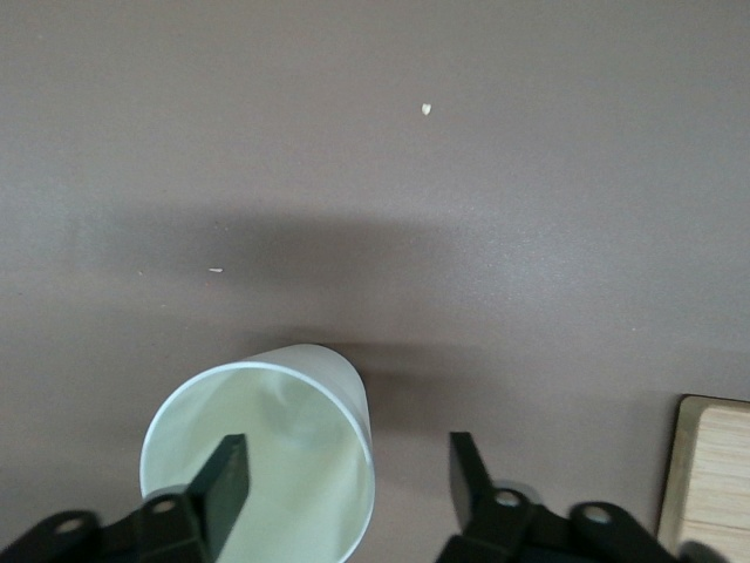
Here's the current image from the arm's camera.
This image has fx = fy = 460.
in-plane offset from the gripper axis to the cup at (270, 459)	3.8 cm left, 2.5 cm down
